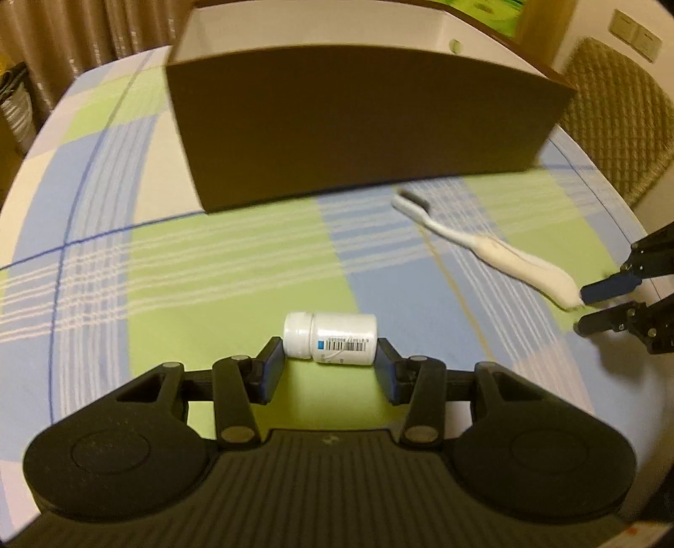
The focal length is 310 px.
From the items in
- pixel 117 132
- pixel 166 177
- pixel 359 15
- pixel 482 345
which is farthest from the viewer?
pixel 359 15

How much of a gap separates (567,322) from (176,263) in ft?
0.940

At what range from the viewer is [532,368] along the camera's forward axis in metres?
0.173

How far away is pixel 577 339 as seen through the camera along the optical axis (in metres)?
0.186

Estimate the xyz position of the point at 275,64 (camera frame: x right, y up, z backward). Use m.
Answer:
(-0.029, 0.102, -0.132)

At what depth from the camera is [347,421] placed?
5.93 inches

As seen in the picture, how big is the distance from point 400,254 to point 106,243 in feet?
0.704

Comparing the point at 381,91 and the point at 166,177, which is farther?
the point at 166,177

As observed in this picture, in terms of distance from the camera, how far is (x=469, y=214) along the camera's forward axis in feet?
0.782

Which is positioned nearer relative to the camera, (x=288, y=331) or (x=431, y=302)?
(x=288, y=331)

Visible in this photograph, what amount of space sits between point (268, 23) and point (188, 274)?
0.958ft

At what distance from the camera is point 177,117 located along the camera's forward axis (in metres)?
0.139

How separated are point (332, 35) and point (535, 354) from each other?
1.306 feet

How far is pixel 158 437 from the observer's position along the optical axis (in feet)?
0.175

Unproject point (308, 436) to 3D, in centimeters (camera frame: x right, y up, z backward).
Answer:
(-0.6, -3.6, -6.1)

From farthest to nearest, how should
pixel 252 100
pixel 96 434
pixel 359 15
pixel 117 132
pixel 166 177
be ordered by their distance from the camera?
pixel 359 15, pixel 117 132, pixel 166 177, pixel 252 100, pixel 96 434

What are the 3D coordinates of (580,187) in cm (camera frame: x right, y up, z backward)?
(30.1, 10.0, -29.1)

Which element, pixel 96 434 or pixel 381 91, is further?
pixel 381 91

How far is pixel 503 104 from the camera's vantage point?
0.193 meters

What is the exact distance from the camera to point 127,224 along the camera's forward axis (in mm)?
199

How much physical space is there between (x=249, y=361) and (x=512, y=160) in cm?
29.0

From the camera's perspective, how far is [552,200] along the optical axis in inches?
10.46

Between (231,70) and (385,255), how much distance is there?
14.7 cm
